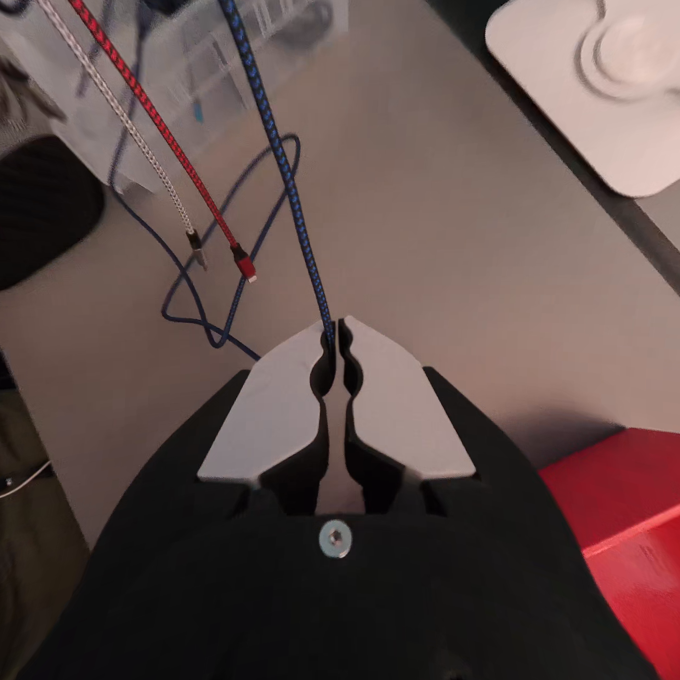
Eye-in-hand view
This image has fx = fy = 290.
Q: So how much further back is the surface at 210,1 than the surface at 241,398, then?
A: The depth gap between the surface at 241,398 and the farther surface at 210,1 is 11.9 cm.
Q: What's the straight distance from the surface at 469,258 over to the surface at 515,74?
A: Straight-line distance, the surface at 469,258 to the surface at 515,74: 17.9 cm.
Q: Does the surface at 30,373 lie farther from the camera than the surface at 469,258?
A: yes
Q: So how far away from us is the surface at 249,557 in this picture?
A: In camera coordinates, the surface at 249,557 has a depth of 4.8 cm.
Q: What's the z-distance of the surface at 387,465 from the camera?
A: The distance between the camera and the surface at 387,465 comes out to 6.7 cm.
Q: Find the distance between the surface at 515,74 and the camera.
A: In this image, the depth of the surface at 515,74 is roughly 26.7 cm.
